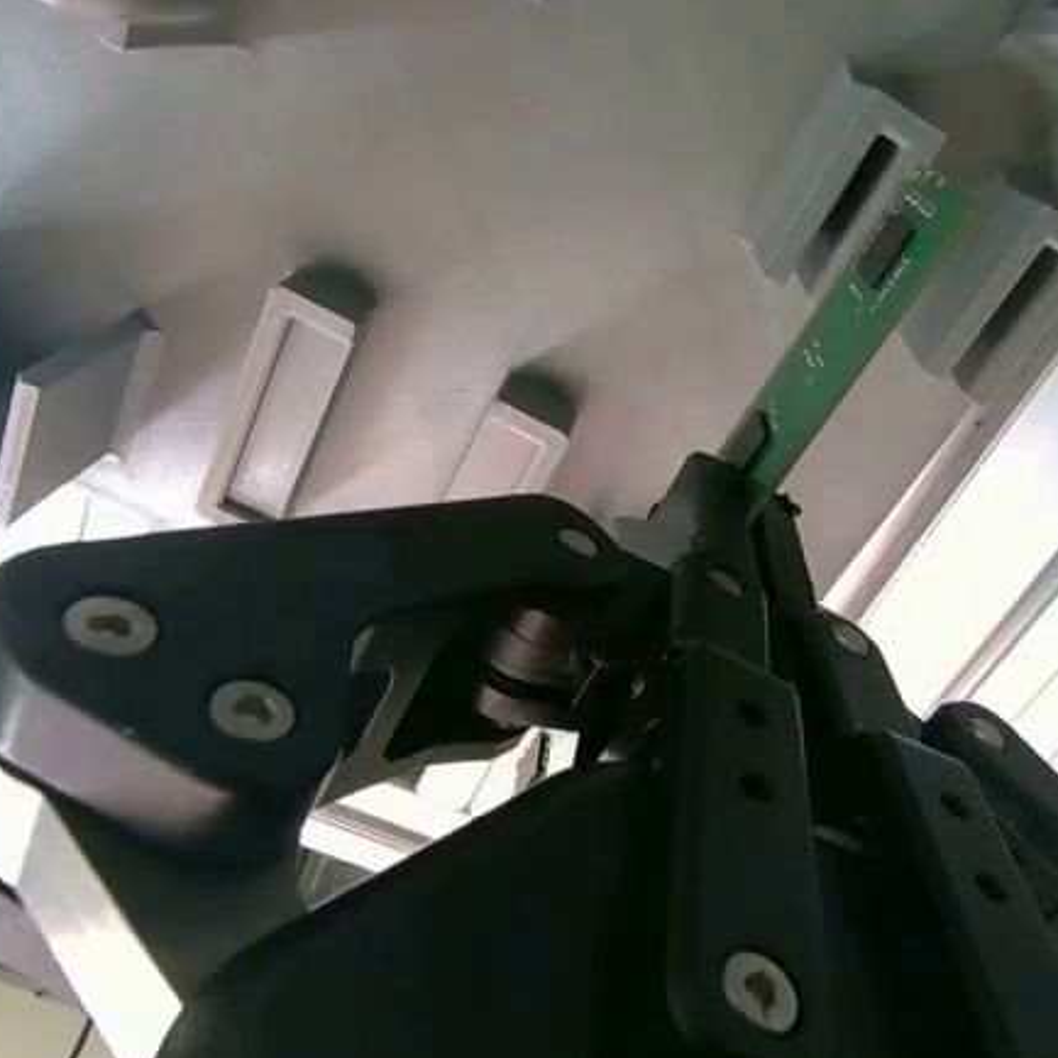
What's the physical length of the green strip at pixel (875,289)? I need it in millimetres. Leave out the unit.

54

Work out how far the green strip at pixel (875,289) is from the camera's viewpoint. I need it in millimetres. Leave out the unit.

152

